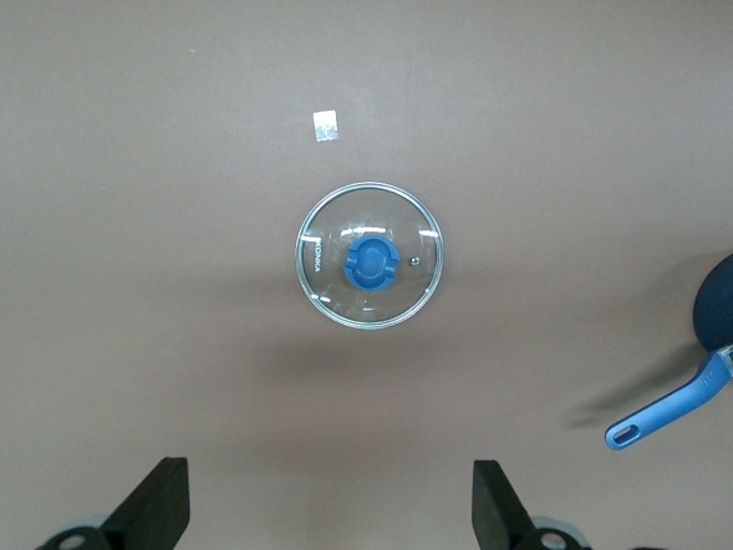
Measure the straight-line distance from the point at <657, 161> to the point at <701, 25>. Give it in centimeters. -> 14.3 cm
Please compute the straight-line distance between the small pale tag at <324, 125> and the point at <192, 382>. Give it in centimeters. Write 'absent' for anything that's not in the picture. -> 34.8 cm
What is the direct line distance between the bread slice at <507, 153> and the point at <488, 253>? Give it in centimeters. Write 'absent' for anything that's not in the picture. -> absent
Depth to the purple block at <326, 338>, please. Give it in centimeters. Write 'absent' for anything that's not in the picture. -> absent
